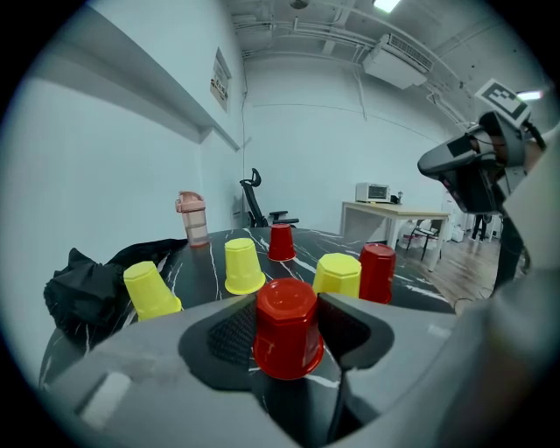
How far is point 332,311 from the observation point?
8.5 centimetres

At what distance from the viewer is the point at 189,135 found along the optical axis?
709mm

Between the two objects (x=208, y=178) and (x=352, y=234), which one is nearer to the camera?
(x=208, y=178)

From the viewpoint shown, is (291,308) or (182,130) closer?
(291,308)

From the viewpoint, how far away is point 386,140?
5.001 feet

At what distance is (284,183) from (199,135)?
1.09 meters

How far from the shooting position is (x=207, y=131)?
32.93 inches

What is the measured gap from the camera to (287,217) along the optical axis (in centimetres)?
176.8

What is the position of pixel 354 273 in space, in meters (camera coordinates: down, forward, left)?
(0.041, 0.105, -0.063)

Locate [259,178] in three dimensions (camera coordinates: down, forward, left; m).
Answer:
(-0.537, 1.389, 0.263)

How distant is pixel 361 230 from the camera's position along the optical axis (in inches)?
73.64

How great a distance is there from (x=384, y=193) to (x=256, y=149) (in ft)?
5.89

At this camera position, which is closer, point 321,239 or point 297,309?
point 297,309

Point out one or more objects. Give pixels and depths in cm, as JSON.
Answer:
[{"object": "upturned red cup", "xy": [286, 328], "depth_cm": 8.5}]

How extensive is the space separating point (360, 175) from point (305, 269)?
1.94 meters

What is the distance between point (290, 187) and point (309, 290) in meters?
1.67

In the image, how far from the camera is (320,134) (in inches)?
59.23

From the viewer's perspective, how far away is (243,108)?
1362 mm
